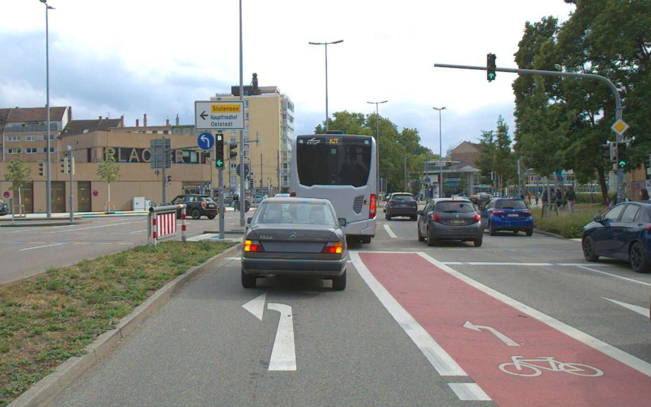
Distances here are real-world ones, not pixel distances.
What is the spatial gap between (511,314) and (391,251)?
34.4 ft

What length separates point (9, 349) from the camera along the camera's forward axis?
6.23 meters

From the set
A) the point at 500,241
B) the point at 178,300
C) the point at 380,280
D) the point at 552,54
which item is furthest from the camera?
the point at 552,54

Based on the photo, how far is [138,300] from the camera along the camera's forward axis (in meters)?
9.34

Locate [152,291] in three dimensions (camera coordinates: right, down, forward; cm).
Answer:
(-248, 121, 1025)

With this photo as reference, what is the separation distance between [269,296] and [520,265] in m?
7.48

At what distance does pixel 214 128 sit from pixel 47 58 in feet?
74.6

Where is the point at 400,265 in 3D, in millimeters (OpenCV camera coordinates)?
(1643, 1294, 15797)

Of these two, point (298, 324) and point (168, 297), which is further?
point (168, 297)

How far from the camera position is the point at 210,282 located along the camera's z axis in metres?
12.0

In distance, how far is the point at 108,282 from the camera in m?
10.7

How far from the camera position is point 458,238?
74.3 feet

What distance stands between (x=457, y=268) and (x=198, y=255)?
5.75 m

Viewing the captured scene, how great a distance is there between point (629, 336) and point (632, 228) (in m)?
7.90

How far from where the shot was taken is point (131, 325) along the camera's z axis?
777cm

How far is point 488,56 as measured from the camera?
2360 cm

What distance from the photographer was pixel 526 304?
1037 cm

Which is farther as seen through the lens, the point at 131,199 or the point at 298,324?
the point at 131,199

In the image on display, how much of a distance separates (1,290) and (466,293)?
22.6 ft

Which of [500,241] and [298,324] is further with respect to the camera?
[500,241]

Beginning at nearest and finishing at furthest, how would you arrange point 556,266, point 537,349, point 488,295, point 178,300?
point 537,349
point 178,300
point 488,295
point 556,266

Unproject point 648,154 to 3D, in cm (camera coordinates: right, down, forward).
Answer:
(2269, -328, 5127)

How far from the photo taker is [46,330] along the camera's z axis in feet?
23.2
